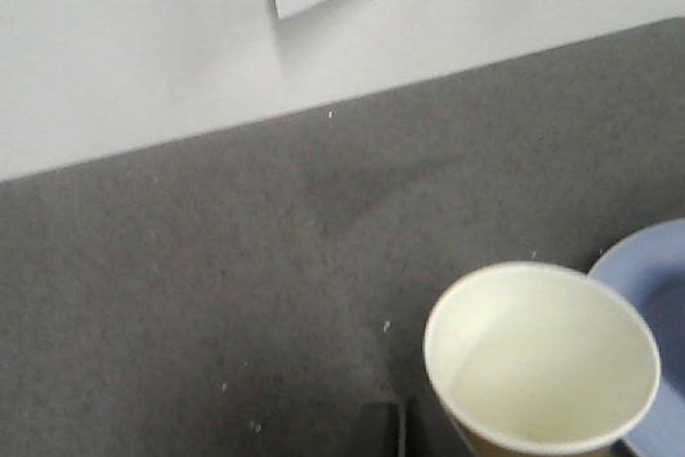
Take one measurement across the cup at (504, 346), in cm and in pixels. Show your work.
True span: about 8.6 cm
Opposite edges: (442, 294), (616, 440)
Span in the image = sqrt((616 - 442)^2 + (440 - 294)^2) = 227 px
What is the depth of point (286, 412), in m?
0.38
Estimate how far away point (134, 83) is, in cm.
54.2
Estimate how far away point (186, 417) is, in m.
0.38
